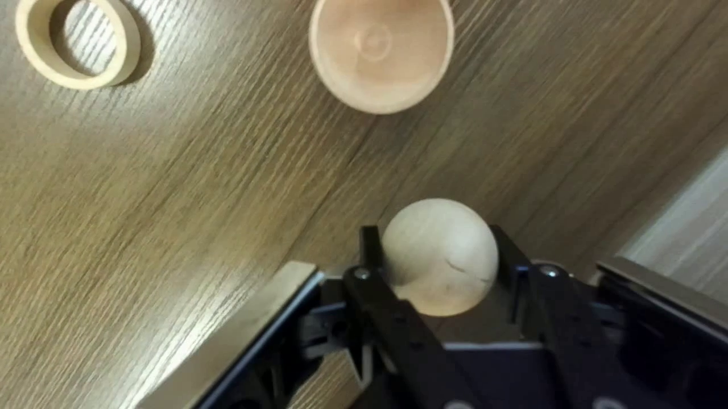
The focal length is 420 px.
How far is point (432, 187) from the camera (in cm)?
21.6
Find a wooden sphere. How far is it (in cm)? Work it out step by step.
Pixel: (441, 261)
Edge pixels: (431, 198), (452, 316)
Span in the image = sqrt((452 - 431)**2 + (316 - 198)**2) = 120 px
Actual span ~ 4.2 cm
Depth = focal length * actual span / span in the image = 420 * 4.2 / 120 = 14.7 cm
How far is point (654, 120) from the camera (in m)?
0.212
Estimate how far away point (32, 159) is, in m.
0.193
